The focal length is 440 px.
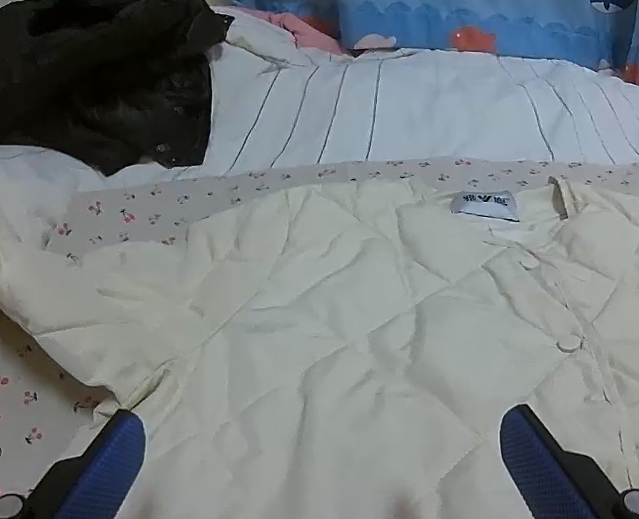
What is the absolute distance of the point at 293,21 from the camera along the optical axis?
31.56 inches

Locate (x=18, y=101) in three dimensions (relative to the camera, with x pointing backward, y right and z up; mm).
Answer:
(-402, -352, 193)

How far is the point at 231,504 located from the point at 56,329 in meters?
0.12

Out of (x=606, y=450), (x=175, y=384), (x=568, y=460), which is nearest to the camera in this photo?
(x=568, y=460)

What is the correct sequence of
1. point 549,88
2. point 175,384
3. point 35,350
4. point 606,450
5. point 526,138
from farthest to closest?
point 549,88 → point 526,138 → point 35,350 → point 175,384 → point 606,450

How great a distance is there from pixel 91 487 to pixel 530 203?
17.61 inches

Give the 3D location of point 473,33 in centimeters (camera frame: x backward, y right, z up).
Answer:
(-77.5, 31.2, 46.9)

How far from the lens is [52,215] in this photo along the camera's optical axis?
37.7 centimetres

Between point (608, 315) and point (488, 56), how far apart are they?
690 millimetres

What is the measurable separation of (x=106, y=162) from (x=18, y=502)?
507mm

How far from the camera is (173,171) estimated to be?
1.678 feet

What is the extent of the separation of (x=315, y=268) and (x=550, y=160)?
37.8cm

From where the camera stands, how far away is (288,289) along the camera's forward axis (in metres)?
0.30

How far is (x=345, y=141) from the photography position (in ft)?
1.79

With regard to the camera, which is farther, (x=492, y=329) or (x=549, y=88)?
(x=549, y=88)

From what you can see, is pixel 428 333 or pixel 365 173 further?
pixel 365 173

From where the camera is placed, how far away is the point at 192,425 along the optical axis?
20.5cm

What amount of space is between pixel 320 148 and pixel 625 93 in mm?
579

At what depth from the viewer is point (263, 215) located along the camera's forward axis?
14.12 inches

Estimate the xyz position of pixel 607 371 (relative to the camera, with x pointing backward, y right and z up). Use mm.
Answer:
(-216, 174, -64)

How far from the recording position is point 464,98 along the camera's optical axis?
2.002ft

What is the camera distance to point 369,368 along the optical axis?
0.23 m

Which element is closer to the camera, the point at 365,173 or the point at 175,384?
the point at 175,384
